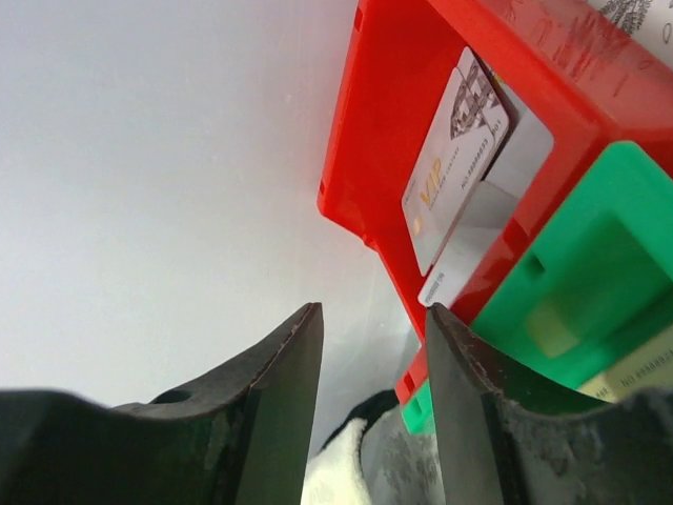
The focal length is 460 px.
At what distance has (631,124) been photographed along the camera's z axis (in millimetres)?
90

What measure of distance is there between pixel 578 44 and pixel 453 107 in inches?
2.88

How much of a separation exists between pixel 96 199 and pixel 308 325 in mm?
140

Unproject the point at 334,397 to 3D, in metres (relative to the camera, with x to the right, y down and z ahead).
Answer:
(-0.001, 0.123, 0.387)

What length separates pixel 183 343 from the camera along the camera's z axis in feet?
0.941

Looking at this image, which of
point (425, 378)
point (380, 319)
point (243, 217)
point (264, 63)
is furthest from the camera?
point (380, 319)

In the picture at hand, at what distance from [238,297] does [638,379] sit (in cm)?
21.2

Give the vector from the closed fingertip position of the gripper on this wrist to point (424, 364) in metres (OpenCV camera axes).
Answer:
(0.020, 0.021, 0.015)

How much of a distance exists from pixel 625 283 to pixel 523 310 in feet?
0.109

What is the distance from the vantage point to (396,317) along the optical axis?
0.353 metres

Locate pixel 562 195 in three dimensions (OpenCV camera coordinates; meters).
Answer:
(0.050, -0.013, 0.096)

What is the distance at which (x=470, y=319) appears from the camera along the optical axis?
132mm

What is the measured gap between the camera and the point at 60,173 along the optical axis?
0.199 meters

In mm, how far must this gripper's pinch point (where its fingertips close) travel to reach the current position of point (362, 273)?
161

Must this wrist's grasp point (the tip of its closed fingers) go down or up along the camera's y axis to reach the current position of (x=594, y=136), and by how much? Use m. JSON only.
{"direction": "up", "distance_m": 0.043}

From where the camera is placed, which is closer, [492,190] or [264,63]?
[492,190]

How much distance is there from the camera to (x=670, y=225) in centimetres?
7.3

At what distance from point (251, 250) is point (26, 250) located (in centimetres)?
10.3

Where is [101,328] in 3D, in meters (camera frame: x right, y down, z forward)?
(-0.126, 0.041, 0.256)

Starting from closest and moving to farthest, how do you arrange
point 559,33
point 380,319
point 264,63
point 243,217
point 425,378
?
point 559,33 → point 425,378 → point 264,63 → point 243,217 → point 380,319

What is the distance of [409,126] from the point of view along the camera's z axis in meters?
0.215

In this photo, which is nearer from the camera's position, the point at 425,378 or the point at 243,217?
the point at 425,378

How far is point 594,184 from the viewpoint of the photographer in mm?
86

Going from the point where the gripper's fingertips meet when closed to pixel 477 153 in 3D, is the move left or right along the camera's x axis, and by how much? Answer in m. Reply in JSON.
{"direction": "right", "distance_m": 0.044}

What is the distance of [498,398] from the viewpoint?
2.80 inches

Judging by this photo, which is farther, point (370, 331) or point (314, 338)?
point (370, 331)

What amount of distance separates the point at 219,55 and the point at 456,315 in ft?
0.472
